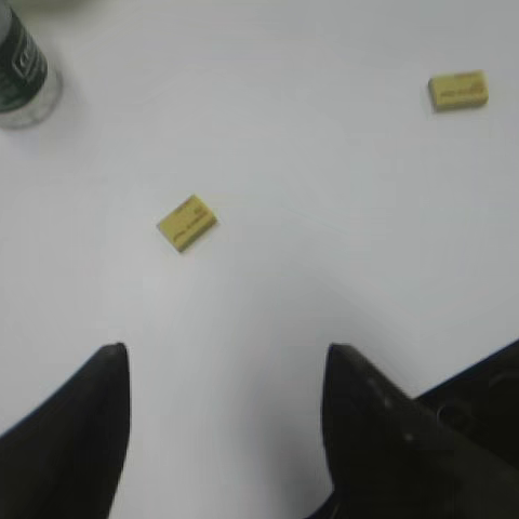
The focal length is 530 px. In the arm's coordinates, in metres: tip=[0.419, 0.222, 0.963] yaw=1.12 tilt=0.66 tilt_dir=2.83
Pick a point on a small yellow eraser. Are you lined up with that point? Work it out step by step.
Small yellow eraser: at (191, 218)
Where the gripper would land, going straight down: (252, 395)
Offset right in the image ≈ -0.036 m
Offset up in the image ≈ 0.104 m
Image right, in the arm's axes = (cos(yaw), sin(yaw)) = (cos(1.12), sin(1.12)) = (0.436, 0.900)
Image up, in the arm's axes = (-sin(yaw), cos(yaw)) = (-0.900, 0.436)
Move = offset right * image right + offset up * image up = -0.036 * (0.436, 0.900) + 0.104 * (-0.900, 0.436) = (-0.109, 0.013) m
New position = tip + move = (0.419, 0.222) + (-0.109, 0.013) = (0.310, 0.235) m
Length of the move = sqrt((-0.109)^2 + 0.013^2) = 0.110 m
Lined up (within 0.02 m)? 0.110 >= 0.02, so no
